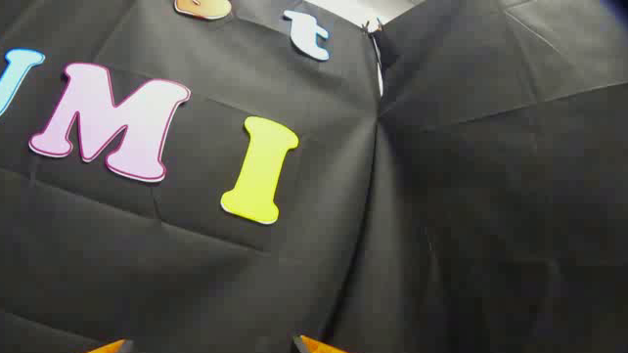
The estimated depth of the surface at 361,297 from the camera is 32 in.
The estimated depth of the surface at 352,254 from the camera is 36 in.
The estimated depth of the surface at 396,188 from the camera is 36 in.
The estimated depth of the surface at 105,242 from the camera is 23 in.
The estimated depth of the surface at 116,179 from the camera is 25 in.
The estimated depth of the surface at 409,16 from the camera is 43 in.
